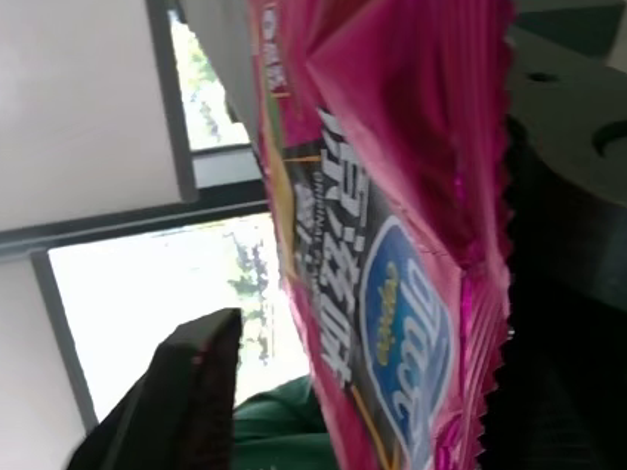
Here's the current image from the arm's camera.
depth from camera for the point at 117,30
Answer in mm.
Approximately 894 mm.
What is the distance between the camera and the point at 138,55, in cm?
Depth: 92 cm.
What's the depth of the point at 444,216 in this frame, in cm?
Maybe 6 cm.
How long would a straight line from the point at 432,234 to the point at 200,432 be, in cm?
Around 4 cm.
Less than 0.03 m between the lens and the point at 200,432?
No
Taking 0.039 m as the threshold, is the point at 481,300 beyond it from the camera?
Yes
